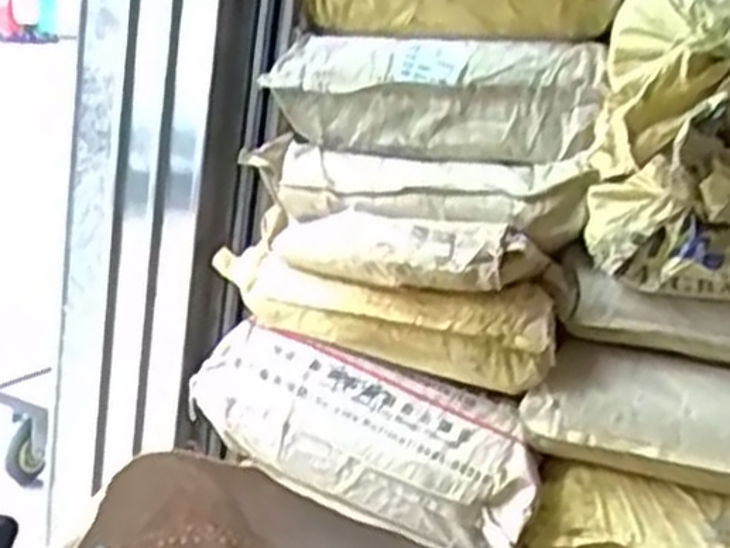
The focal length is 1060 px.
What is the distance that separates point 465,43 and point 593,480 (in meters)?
0.530

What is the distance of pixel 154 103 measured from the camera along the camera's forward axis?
54.69 inches

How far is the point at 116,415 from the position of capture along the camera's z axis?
57.95 inches

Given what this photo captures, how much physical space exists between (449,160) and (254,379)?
1.231 ft

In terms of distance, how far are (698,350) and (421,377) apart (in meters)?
0.321

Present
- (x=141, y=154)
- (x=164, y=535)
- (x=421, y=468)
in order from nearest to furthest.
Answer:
(x=164, y=535)
(x=421, y=468)
(x=141, y=154)

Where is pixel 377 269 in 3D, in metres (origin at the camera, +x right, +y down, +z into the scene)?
(0.015, -0.006, 1.268)

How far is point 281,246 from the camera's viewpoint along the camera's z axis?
135.8 cm

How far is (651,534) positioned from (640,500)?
0.041 meters

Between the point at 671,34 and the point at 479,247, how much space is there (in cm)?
29.2

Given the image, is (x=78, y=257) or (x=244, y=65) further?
(x=78, y=257)

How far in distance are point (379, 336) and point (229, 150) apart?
30.6 centimetres

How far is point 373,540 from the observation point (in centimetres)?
61.7

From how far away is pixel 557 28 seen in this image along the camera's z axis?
1.271 metres

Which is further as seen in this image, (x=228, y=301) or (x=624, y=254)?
(x=228, y=301)

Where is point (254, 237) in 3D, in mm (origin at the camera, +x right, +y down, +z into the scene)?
(-142, -46, 1369)

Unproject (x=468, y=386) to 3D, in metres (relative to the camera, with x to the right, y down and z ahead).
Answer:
(0.124, 0.136, 1.289)

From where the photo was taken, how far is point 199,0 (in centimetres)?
130.1

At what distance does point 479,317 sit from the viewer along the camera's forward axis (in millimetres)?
1214

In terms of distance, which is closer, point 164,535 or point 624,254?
point 164,535

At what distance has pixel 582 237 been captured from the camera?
1232 millimetres

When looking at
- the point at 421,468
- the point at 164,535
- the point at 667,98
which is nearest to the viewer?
the point at 164,535

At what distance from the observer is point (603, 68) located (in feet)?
3.947
